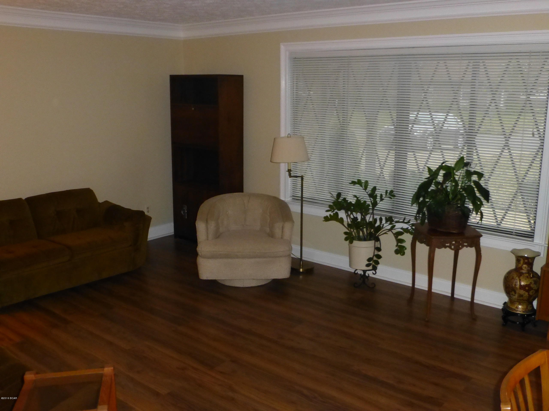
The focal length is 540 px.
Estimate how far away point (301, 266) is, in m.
5.31
